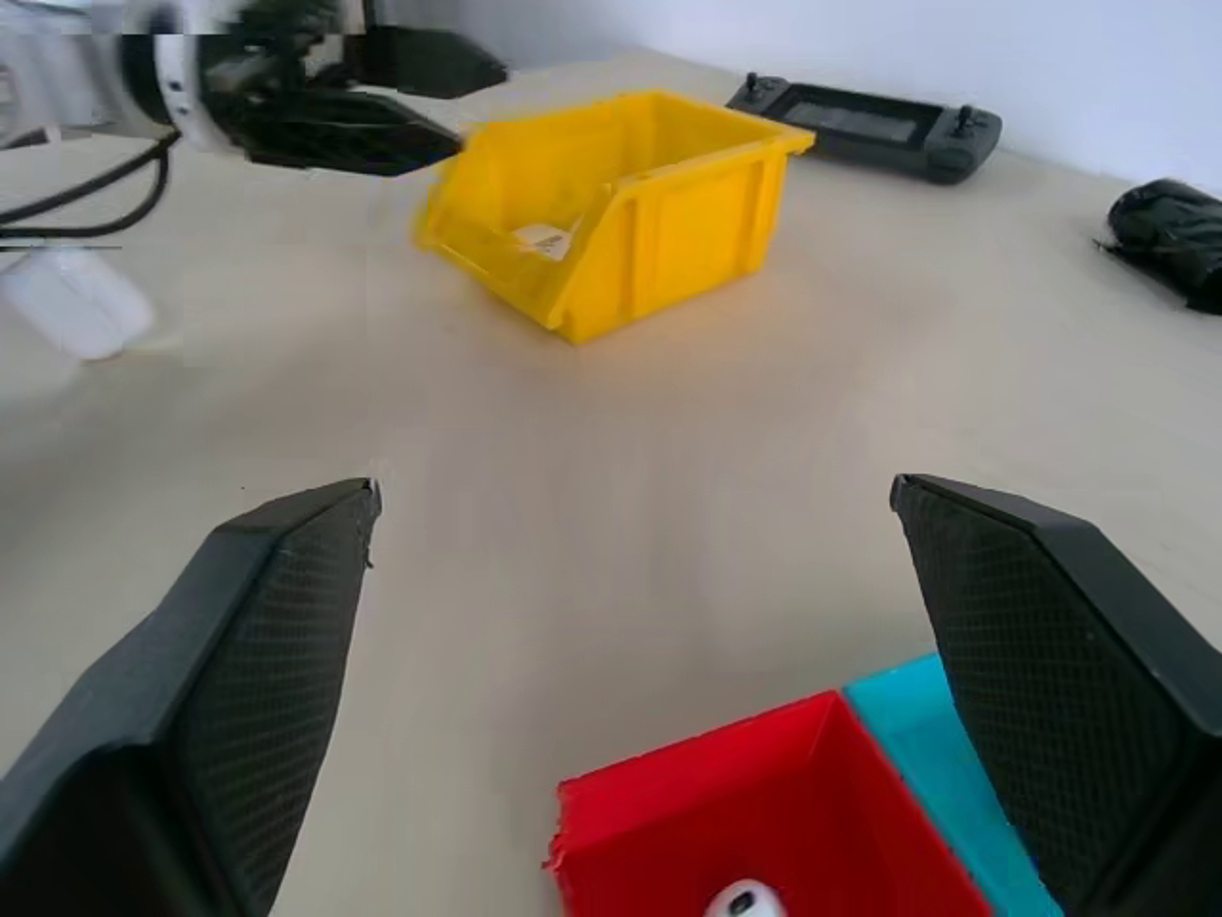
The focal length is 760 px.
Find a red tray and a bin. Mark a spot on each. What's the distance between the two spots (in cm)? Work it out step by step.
Red tray: at (787, 801), depth ≈ 19.9 cm
Bin: at (596, 214), depth ≈ 33.9 cm
Difference in the image plane ≈ 20.7 cm
Depth difference = 33.9 - 19.9 = 14.0 cm
Straight-line distance = sqrt(difference in the image plane^2 + depth difference^2) = sqrt(20.7^2 + 14.0^2) = 25.0 cm
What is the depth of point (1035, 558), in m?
0.07
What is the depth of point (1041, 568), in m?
0.07
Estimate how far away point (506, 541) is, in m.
0.28
